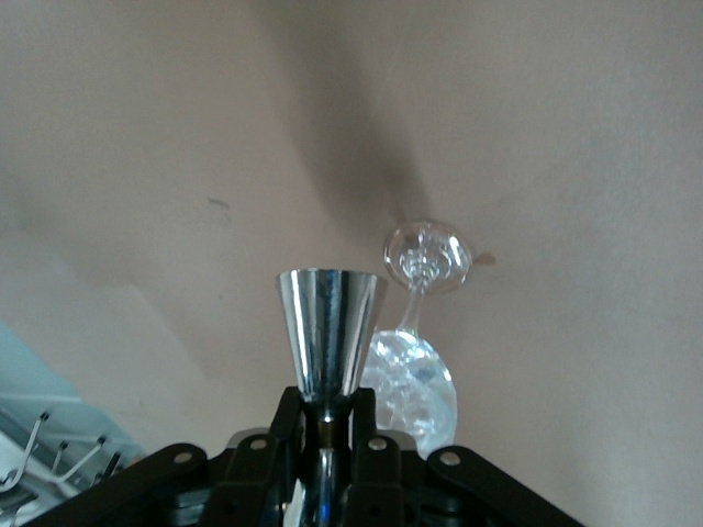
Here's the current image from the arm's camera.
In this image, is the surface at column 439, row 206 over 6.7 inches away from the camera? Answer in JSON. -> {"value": true}
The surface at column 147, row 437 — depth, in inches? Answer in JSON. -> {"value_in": 29.7}
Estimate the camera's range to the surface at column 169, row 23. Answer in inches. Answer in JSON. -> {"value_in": 11.0}
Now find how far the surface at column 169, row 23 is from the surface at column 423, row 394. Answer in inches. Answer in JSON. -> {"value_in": 11.2}
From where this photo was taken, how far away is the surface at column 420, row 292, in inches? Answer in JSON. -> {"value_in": 14.0}
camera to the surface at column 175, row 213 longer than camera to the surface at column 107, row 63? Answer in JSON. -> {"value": true}
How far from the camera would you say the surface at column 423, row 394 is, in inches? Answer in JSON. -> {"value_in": 9.0}
